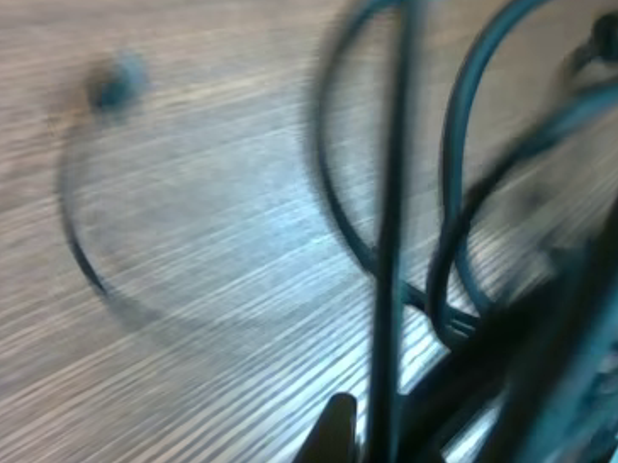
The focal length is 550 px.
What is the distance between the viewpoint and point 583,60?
0.528 meters

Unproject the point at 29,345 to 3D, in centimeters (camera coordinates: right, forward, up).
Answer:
(-10.5, 22.2, -4.3)

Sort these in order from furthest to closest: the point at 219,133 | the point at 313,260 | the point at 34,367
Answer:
the point at 313,260 > the point at 219,133 > the point at 34,367

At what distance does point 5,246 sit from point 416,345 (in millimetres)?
222

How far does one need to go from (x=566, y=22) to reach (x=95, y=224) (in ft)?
1.599

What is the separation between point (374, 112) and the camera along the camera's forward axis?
13.60 inches

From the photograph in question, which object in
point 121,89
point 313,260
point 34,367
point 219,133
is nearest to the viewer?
point 34,367

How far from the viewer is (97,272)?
240mm

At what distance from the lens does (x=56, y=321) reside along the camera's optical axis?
0.750ft

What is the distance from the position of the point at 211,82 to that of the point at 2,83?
90mm

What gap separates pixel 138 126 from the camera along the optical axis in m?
0.259

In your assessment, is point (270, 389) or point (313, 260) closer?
point (270, 389)

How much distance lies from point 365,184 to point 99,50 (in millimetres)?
158

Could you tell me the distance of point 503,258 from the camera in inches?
15.83

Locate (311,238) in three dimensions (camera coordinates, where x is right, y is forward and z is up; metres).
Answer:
(0.002, 0.304, -0.004)

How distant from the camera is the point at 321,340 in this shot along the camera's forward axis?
0.298m

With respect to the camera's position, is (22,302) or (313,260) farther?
(313,260)

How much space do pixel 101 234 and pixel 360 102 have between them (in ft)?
0.573

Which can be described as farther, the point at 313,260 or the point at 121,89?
the point at 313,260

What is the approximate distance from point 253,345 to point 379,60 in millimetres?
199

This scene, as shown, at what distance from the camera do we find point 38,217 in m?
0.230

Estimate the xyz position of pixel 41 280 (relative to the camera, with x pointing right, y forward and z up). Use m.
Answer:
(-0.103, 0.228, -0.019)

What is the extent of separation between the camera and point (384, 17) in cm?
36.4
